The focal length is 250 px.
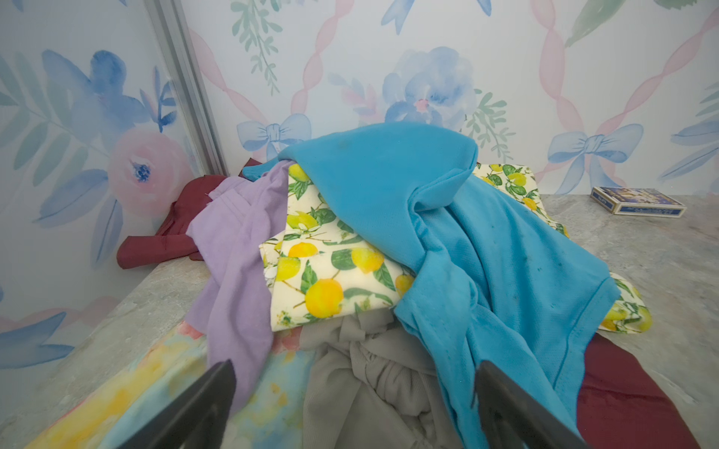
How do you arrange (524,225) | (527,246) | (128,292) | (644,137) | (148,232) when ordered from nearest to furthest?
(527,246) → (524,225) → (128,292) → (148,232) → (644,137)

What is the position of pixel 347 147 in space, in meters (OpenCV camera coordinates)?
(-0.006, -0.070, 0.229)

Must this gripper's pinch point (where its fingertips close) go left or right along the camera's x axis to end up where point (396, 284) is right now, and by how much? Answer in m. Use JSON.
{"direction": "right", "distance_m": 0.027}

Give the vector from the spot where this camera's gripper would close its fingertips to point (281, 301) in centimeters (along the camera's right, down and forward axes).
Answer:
(-4.1, -1.3, 5.2)

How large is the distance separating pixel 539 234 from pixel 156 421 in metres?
0.322

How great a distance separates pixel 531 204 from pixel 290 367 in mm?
362

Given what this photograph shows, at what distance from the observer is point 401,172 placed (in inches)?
8.07

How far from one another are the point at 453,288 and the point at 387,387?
79mm

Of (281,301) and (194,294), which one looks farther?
(194,294)

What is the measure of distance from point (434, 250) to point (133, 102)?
44.3 centimetres

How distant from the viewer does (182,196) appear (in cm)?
41.7

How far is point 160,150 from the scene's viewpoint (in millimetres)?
393

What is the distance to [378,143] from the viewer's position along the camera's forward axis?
23.2 cm

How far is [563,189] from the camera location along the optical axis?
0.481 meters

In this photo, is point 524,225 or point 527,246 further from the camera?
point 524,225

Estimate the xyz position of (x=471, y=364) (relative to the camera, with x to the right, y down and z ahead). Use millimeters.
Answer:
(65, 70, 140)

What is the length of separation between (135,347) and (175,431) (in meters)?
0.236

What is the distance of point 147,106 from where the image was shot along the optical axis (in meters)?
0.370

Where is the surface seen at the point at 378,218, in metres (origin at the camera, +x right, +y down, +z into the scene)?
(0.016, -0.007, 0.158)

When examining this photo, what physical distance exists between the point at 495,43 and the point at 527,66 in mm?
61

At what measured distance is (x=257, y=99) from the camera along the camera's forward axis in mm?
445

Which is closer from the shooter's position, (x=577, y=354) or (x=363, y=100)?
(x=577, y=354)

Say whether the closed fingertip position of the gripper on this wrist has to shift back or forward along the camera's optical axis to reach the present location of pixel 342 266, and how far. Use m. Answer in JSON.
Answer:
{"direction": "forward", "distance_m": 0.062}

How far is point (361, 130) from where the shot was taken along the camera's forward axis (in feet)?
0.826

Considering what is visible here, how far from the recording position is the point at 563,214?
0.396 metres

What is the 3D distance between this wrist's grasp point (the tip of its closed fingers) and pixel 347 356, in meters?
0.100

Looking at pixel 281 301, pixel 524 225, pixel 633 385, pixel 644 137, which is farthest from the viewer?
pixel 644 137
